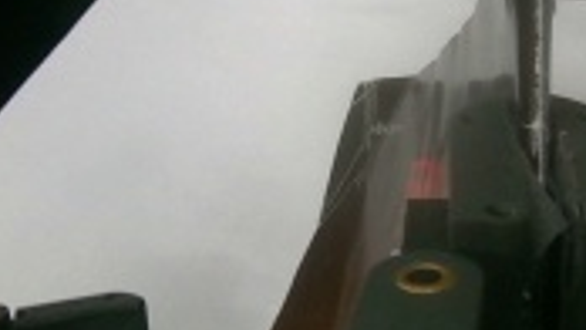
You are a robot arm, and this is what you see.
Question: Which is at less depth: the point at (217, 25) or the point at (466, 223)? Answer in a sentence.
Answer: Looking at the point at (217, 25) and the point at (466, 223), the camera sits closer to the point at (466, 223).

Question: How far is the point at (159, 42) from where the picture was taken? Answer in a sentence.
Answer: The point at (159, 42) lies at roughly 0.468 m from the camera.

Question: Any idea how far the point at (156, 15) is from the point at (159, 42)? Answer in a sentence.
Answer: The point at (156, 15) and the point at (159, 42) sit about 0.028 m from each other.

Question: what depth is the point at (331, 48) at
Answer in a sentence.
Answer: The scene depth at the point at (331, 48) is 0.379 m.

